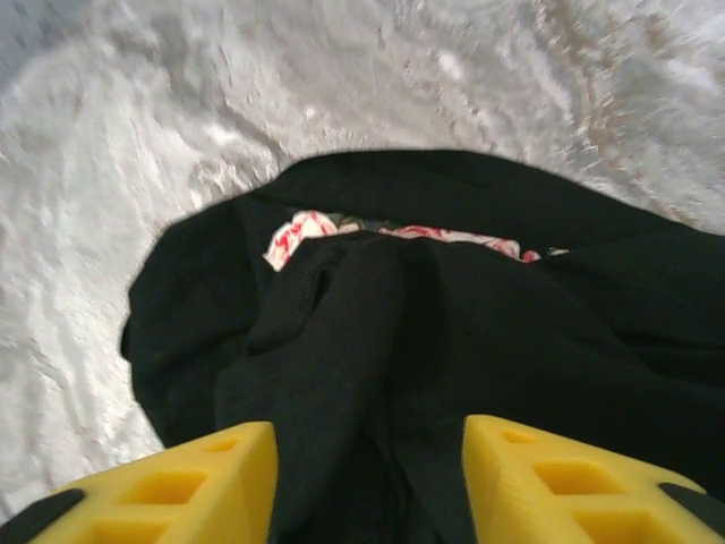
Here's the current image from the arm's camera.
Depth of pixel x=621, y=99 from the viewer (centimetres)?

The camera sees pixel x=621, y=99 at a depth of 28.6 cm.

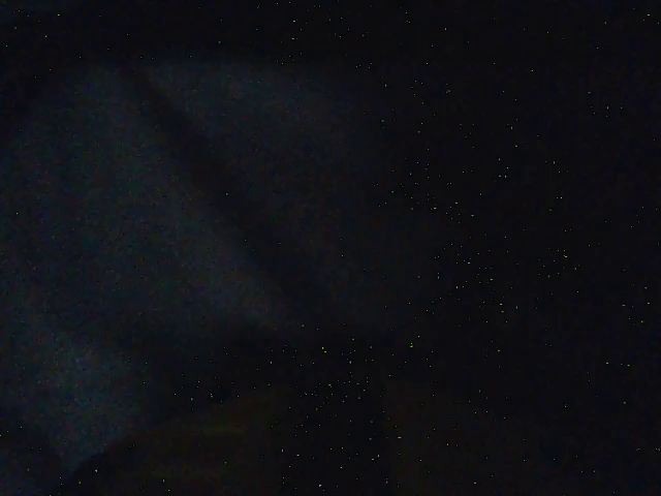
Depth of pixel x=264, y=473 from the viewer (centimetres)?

The camera sees pixel x=264, y=473 at a depth of 6.8 cm.

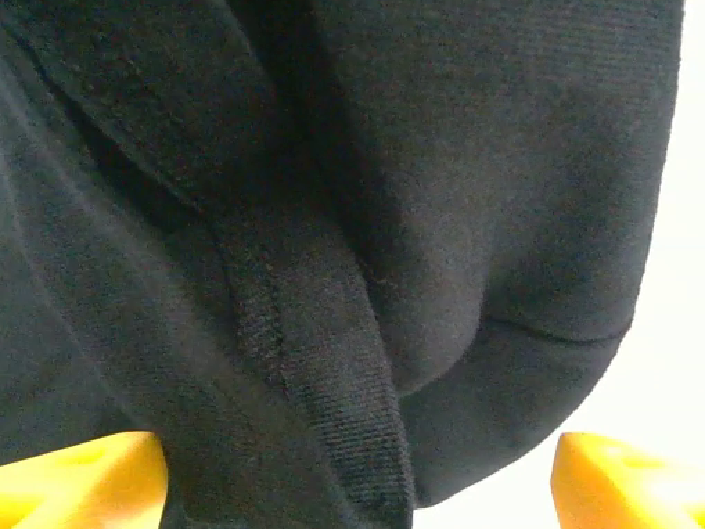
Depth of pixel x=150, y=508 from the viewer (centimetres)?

The camera sees pixel x=150, y=508 at a depth of 8.9 cm.

